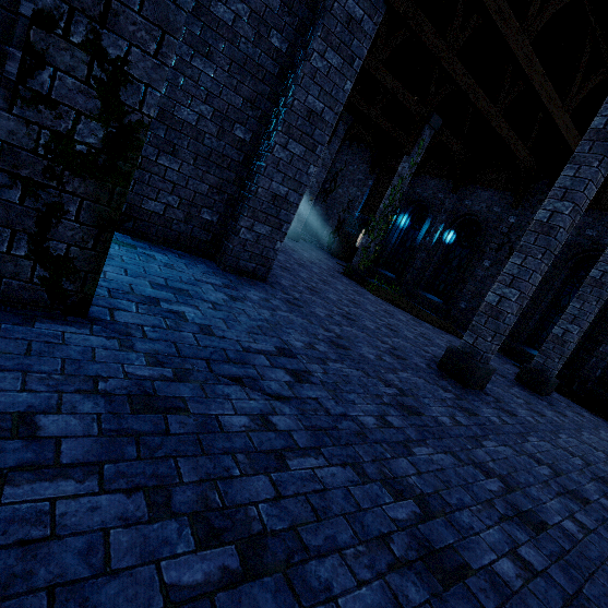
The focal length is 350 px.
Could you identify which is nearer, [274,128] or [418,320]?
[274,128]

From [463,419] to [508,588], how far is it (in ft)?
8.75

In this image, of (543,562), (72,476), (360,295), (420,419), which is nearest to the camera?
(72,476)

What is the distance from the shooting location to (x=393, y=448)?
322cm

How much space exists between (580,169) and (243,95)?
5.70 meters

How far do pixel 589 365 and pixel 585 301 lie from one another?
393 centimetres

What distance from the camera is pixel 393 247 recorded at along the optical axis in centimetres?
1866

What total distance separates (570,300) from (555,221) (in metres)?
8.32

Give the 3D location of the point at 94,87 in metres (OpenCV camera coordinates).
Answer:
(-1.42, -1.47, 2.39)

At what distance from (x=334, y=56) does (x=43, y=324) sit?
5.87 metres

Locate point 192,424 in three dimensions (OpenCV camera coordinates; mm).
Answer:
(-744, 807, 2379)

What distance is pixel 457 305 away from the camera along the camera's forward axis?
14.8 metres

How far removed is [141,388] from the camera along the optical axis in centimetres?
249

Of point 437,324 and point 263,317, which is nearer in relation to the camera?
point 263,317

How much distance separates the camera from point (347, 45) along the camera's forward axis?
19.1ft

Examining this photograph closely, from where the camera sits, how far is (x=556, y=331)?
28.8ft

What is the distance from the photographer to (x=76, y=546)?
144 cm

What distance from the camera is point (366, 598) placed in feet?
5.75

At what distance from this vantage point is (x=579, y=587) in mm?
2521

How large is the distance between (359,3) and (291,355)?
5.79 meters

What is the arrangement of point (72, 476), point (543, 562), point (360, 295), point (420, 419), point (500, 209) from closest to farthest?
1. point (72, 476)
2. point (543, 562)
3. point (420, 419)
4. point (360, 295)
5. point (500, 209)

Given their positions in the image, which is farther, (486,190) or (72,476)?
(486,190)

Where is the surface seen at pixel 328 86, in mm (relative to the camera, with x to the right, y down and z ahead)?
(423, -3745, 5963)
